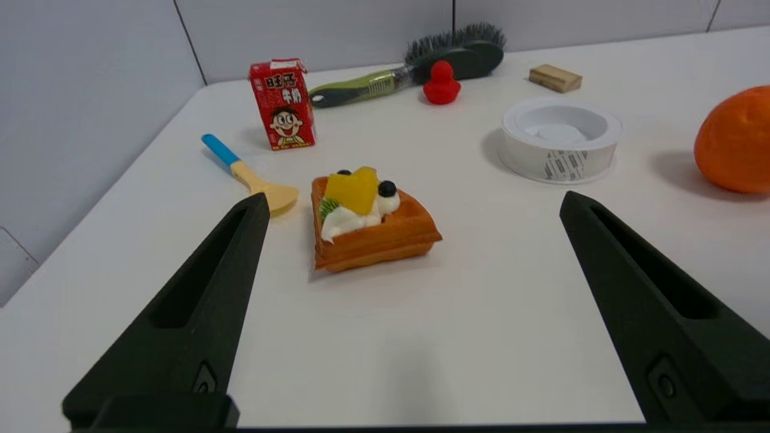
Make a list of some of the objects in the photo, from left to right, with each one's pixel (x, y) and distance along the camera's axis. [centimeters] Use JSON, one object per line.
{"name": "red drink carton", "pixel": [278, 85], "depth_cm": 38.2}
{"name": "blue and yellow spatula", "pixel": [280, 198], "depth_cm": 33.4}
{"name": "waffle with fruit toppings", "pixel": [409, 231], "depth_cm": 25.6}
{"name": "red rubber duck", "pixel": [441, 88], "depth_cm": 46.8}
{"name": "green brush", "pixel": [473, 50], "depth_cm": 51.4}
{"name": "small wooden block", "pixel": [548, 76], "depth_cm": 49.1}
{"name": "white round container", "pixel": [549, 139], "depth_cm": 35.3}
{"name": "orange fruit", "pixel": [732, 148], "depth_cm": 27.6}

